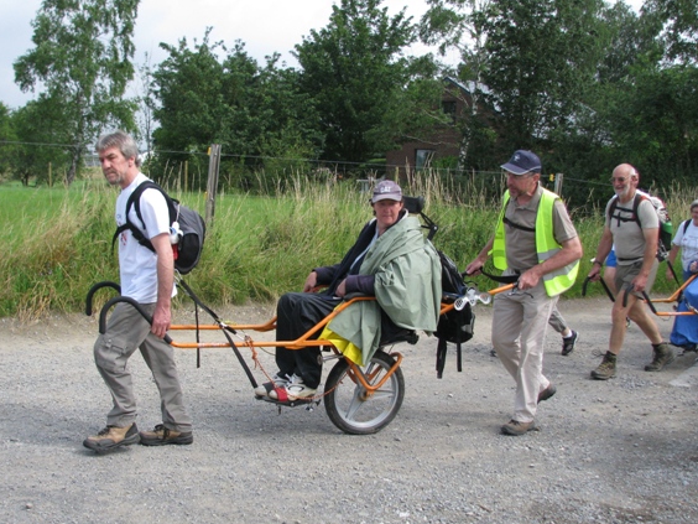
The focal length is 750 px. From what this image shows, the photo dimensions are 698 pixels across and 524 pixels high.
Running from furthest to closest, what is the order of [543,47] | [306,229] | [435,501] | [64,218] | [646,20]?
[646,20], [543,47], [306,229], [64,218], [435,501]

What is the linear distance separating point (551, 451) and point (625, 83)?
117 ft

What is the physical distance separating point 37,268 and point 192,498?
17.1 ft

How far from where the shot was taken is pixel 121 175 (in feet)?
15.0

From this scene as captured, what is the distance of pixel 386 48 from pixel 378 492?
5209cm

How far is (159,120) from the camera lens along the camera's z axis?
175 ft

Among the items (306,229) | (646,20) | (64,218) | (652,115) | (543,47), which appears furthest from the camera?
(646,20)

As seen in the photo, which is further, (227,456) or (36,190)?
(36,190)

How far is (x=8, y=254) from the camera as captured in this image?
839 cm

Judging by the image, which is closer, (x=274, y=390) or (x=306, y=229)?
(x=274, y=390)

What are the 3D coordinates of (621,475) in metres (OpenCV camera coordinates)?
(1.72, 1.34, 4.72)

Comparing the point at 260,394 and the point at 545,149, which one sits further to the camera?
the point at 545,149

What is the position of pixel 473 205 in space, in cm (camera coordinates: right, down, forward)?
(209, -96, 1258)

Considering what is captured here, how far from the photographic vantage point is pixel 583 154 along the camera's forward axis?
116 feet

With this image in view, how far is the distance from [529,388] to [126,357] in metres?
2.83

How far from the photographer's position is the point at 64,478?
428 centimetres

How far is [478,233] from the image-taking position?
12073 mm

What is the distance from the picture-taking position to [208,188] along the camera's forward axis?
10126 mm

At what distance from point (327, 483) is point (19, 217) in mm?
6190

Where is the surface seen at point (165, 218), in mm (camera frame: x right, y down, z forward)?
(-1094, -258, 4489)

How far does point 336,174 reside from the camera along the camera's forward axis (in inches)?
498

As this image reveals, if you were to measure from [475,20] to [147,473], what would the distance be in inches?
1416

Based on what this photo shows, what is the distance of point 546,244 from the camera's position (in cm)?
541
